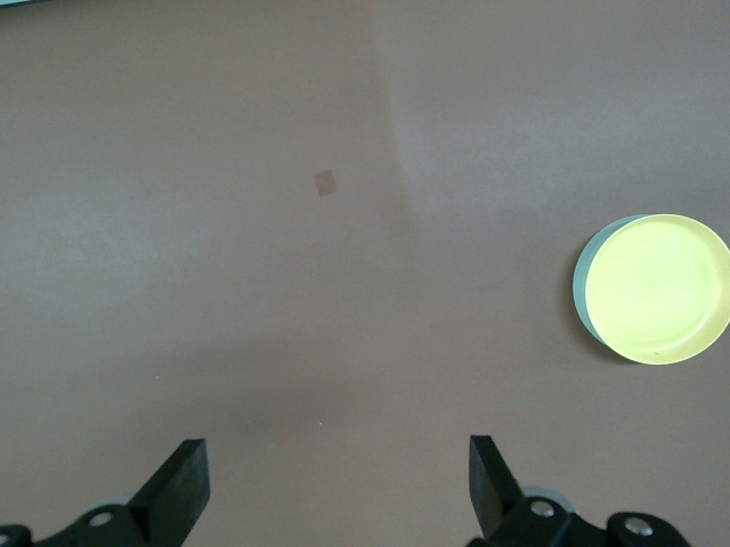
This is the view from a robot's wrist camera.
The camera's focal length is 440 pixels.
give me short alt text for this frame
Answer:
A yellow-green plate with a blue outer side sits at the right of a plain grey-brown surface, with two black gripper fingers at the bottom.
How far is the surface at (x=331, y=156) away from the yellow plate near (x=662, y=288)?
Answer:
0.457 metres
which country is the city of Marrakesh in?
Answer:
Morocco
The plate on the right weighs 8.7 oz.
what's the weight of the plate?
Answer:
The plate weighs 8.7 oz.
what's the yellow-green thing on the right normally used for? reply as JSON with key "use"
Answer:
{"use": "holding or serving food"}
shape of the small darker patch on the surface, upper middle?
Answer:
Roughly square
